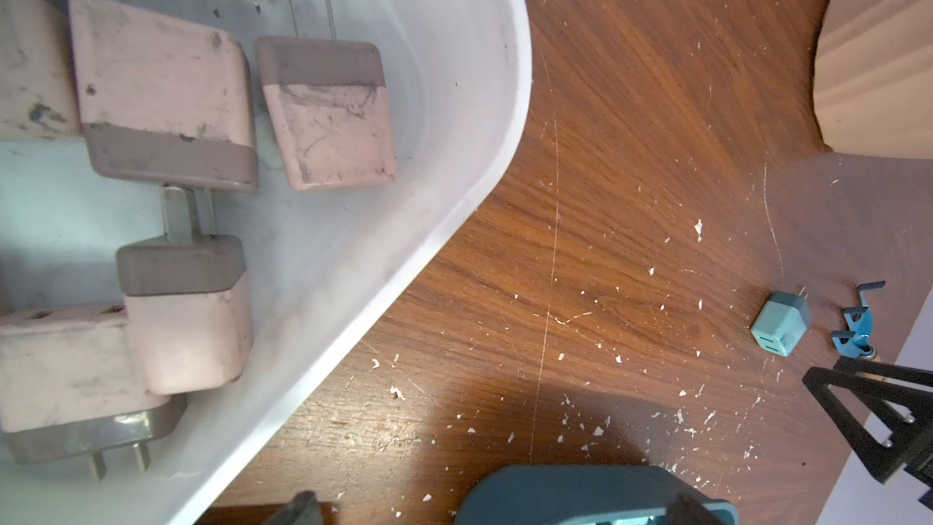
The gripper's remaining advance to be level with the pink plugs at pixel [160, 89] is 6 centimetres.
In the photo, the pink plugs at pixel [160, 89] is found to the left of the gripper.
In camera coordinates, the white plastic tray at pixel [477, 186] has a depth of 12 centimetres.
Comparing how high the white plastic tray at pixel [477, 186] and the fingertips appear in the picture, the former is higher.
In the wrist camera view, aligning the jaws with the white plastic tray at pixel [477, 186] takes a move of 0 centimetres to the left and 6 centimetres up.
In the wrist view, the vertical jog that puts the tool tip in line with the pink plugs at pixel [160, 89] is 9 centimetres up.
